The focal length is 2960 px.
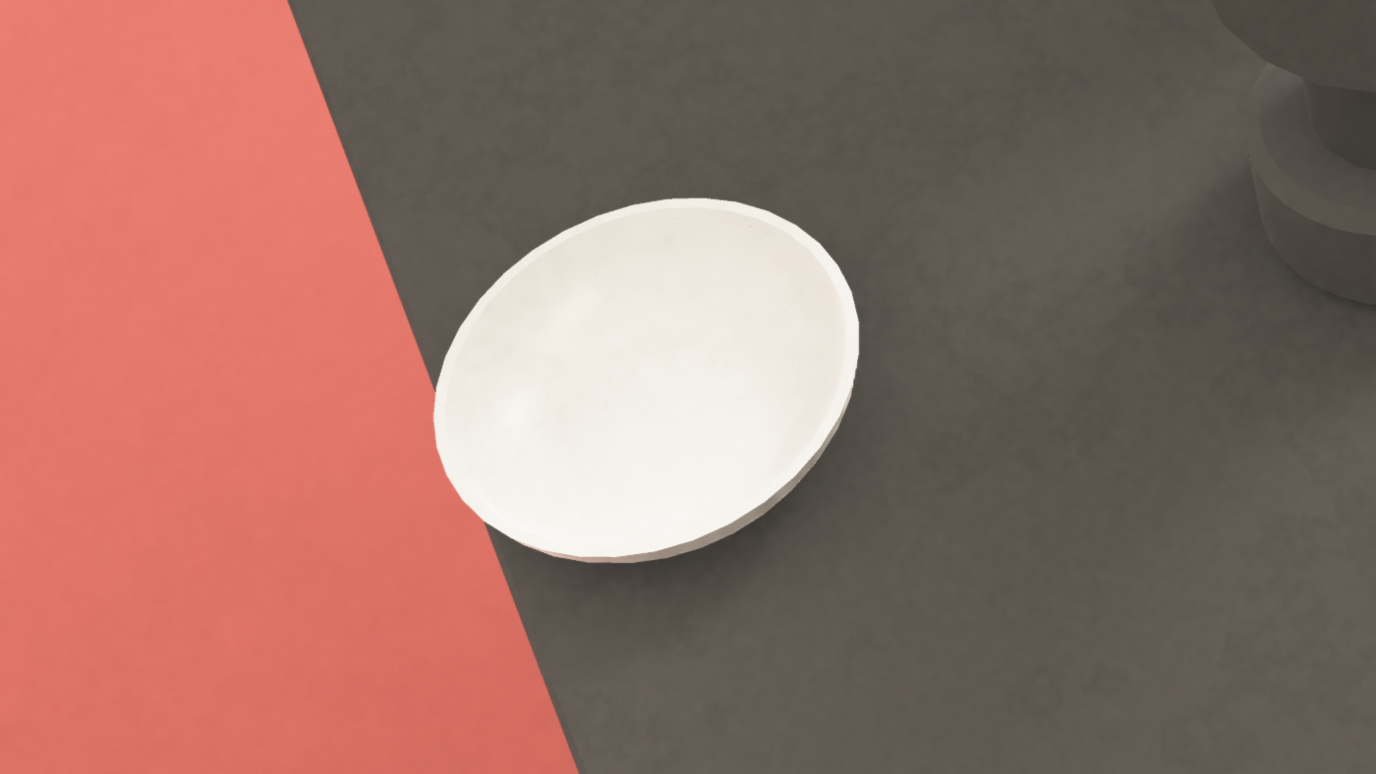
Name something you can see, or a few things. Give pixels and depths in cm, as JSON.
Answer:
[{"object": "bowl", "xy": [648, 380], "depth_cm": 75.7}]

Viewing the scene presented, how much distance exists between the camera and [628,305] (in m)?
0.77

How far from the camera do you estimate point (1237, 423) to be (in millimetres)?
703

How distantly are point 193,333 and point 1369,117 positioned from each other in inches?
51.26

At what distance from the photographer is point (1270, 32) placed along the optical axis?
653mm

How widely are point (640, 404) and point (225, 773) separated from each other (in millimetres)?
981

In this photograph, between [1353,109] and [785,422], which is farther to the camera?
[785,422]

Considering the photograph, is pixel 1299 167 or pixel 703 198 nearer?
pixel 1299 167

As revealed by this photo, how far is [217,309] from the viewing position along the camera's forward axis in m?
1.90

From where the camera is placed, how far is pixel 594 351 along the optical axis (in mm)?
766

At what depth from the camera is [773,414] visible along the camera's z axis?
73.9cm

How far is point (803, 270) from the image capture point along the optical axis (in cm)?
74.4

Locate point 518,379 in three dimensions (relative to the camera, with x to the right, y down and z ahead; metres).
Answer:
(-0.044, -0.002, 0.761)

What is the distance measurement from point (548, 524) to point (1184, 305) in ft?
0.54

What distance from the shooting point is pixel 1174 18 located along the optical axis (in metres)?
0.79

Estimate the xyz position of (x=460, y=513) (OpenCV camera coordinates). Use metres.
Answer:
(-0.134, 0.074, 1.741)

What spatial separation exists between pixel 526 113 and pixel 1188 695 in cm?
27.4
